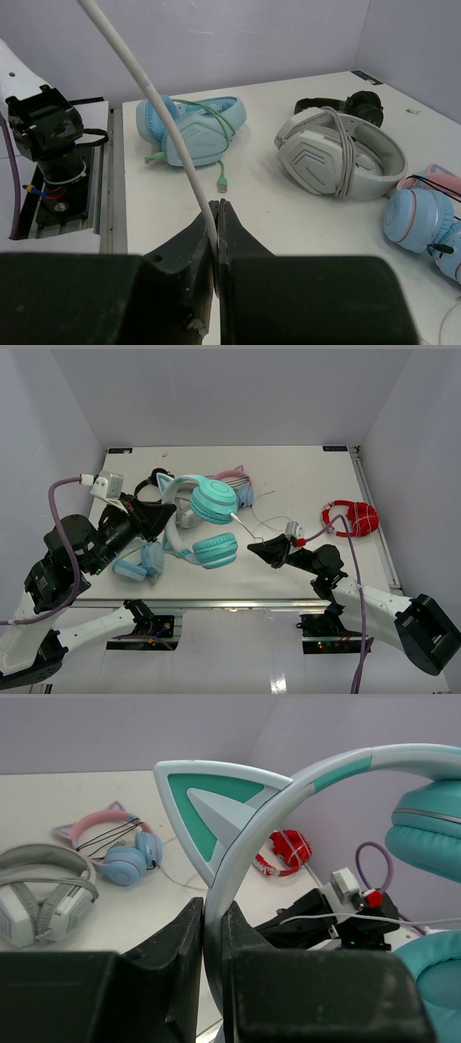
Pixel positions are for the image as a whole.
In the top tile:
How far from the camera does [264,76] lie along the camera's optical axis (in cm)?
80.6

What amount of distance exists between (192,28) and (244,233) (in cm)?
69.4

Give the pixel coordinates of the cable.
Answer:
(144,86)

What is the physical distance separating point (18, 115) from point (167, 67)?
0.421m

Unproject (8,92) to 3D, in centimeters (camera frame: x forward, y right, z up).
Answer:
(36.1, -28.7, 11.0)

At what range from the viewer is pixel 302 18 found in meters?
0.737

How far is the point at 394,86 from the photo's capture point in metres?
0.748

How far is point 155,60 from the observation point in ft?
2.276

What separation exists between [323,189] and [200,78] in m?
0.491

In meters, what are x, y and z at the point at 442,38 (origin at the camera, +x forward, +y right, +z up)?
(0.606, 0.459, 0.301)

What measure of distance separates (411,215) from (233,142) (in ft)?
1.086

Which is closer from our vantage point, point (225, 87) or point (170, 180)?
point (170, 180)

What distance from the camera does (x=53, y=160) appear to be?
42.3 centimetres

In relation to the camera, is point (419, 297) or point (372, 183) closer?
point (419, 297)

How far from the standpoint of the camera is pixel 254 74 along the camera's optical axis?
793 mm

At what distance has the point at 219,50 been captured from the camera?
724mm

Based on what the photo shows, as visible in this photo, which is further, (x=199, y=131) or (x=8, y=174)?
(x=8, y=174)

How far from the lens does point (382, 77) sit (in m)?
0.778
